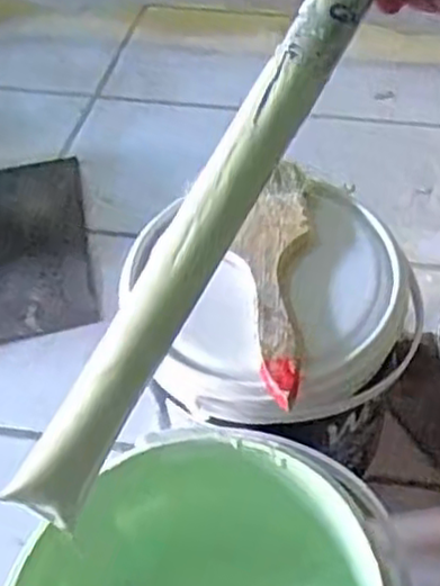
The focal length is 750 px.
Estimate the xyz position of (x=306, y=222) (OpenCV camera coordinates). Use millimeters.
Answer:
(56, -46, 478)

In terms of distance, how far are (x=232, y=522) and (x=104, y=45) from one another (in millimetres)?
670

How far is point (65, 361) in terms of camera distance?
0.68 m

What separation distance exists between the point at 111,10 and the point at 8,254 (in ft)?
1.23

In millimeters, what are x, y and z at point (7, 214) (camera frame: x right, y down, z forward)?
(-216, -84, 795)

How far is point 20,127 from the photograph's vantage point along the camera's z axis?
2.898 feet

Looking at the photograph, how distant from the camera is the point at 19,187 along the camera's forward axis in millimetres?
817

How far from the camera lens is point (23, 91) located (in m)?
0.93

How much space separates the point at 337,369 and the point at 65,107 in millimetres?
591

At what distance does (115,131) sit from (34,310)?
260mm

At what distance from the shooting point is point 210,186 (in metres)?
0.24

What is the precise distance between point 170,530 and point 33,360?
0.26m

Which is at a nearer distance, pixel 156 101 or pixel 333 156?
pixel 333 156

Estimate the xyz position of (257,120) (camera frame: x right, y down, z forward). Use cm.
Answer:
(1.2, -5.5, 23.3)

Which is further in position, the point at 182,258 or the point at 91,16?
the point at 91,16

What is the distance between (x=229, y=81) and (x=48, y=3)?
25.7cm

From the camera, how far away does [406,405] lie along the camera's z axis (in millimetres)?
612

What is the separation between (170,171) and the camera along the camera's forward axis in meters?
0.81

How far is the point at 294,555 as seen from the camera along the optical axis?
50.2 cm

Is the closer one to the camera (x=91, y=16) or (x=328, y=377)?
(x=328, y=377)

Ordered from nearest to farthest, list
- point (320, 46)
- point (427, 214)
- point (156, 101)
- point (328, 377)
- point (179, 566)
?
point (320, 46), point (328, 377), point (179, 566), point (427, 214), point (156, 101)

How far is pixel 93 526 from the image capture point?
0.46m

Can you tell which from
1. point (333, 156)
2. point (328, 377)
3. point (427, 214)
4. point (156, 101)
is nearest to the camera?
point (328, 377)
